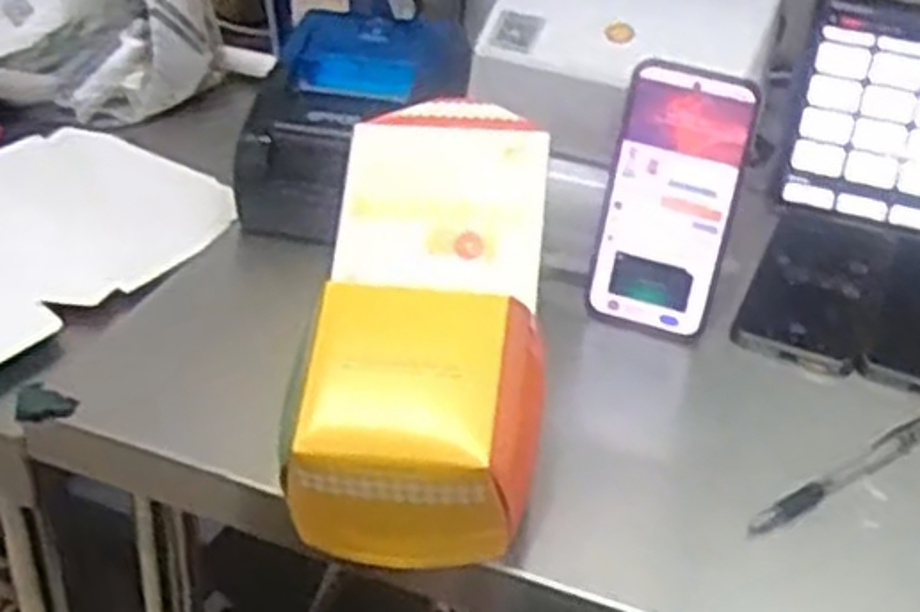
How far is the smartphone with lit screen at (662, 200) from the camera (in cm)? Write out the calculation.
Endpoints: (700, 70), (641, 329)
True size ≈ 16.3 cm
Size in pixels = √((700 − 641)² + (329 − 70)²) = 266 px
Focal length ≈ 1190 px
Distance = focal length × true size ÷ size in pixels = 1190 × 16.3 ÷ 266 = 72.9 cm
